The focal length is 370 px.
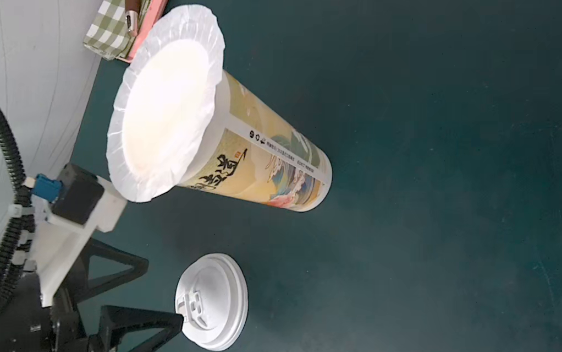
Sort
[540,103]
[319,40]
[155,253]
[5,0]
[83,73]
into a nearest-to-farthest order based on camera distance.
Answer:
[540,103], [319,40], [155,253], [5,0], [83,73]

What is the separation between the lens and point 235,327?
35.7 centimetres

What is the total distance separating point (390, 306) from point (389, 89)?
169 mm

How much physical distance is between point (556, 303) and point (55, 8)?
31.45 inches

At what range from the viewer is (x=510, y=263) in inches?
10.49

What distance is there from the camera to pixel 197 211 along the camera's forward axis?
432 millimetres

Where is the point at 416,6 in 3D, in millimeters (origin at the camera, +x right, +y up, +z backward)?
(114, 138, -350)

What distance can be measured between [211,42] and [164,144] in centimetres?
6.3

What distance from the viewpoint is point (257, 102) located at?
256mm

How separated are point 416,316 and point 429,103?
0.507 feet

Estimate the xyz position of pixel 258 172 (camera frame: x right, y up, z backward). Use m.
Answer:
(-0.018, 0.002, -0.257)

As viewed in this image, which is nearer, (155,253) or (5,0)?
(155,253)

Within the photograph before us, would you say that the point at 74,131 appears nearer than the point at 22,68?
No

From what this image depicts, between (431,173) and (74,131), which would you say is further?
(74,131)

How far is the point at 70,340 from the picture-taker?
9.52 inches

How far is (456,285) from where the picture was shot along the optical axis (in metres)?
0.28

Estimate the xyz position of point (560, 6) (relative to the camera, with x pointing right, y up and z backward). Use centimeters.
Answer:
(18.8, 10.9, -29.2)

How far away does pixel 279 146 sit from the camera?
0.27 metres

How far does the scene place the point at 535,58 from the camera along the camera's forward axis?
0.956 ft

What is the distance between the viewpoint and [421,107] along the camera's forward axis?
1.064ft

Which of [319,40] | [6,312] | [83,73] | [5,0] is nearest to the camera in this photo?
[6,312]

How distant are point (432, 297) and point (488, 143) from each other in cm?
10.9

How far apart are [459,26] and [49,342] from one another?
38.4cm
